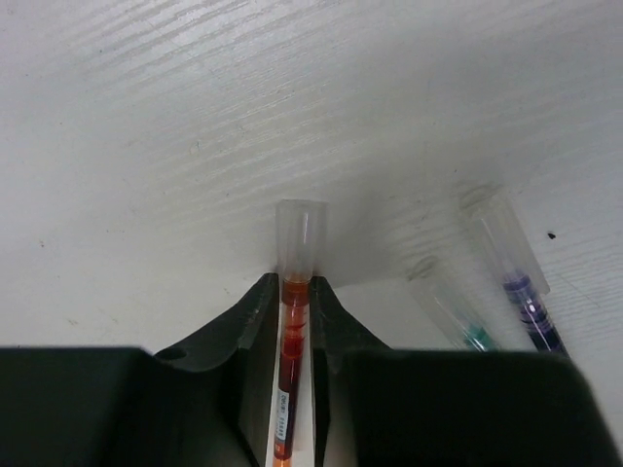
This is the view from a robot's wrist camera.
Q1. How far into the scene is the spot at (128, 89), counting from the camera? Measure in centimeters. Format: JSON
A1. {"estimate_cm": 12.2}

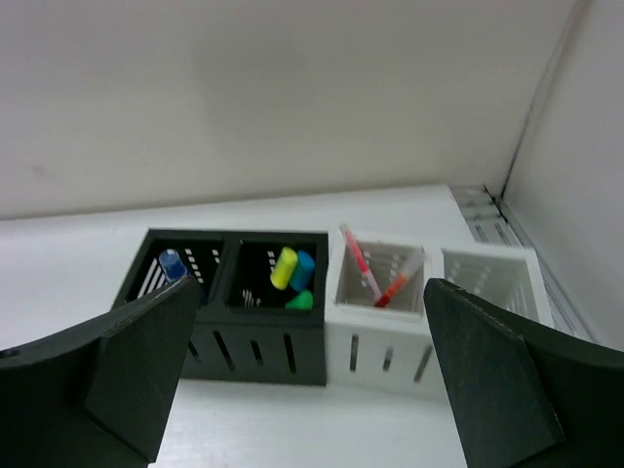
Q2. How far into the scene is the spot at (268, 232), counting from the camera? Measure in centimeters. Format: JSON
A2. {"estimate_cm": 38.4}

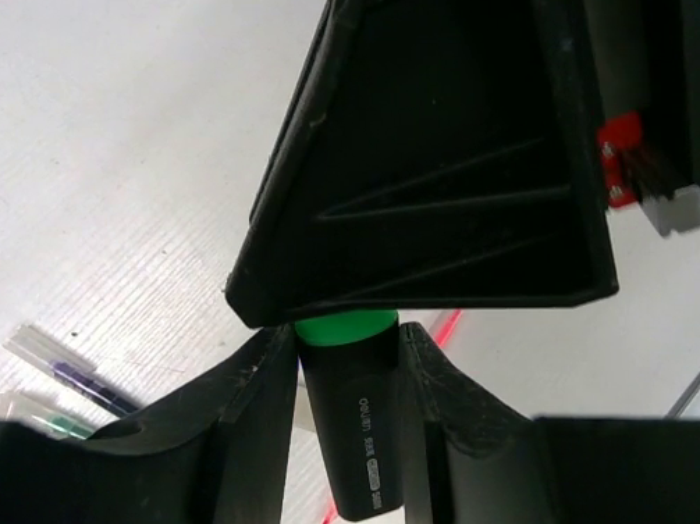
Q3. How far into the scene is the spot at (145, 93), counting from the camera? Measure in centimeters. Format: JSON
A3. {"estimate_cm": 31.7}

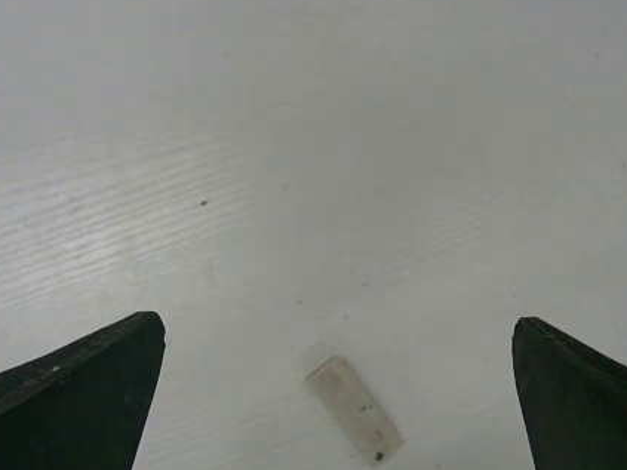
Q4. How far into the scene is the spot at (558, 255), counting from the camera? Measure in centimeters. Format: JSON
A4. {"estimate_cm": 30.8}

